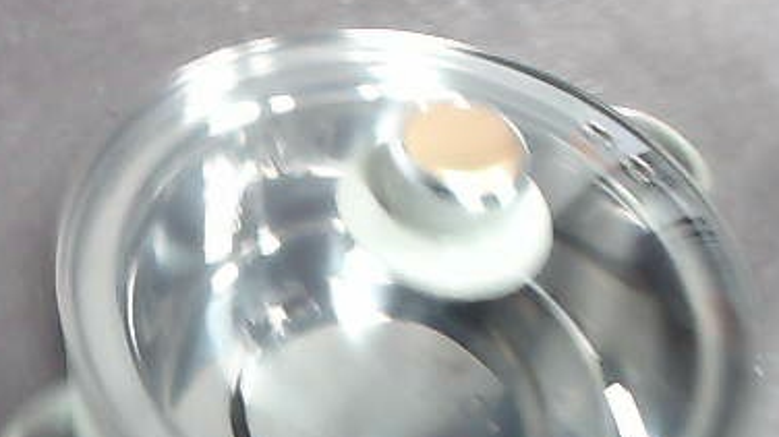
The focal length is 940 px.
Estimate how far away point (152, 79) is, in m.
0.55
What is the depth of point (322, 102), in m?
0.38
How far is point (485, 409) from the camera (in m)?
0.44
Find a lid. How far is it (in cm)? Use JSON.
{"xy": [494, 390], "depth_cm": 44.4}
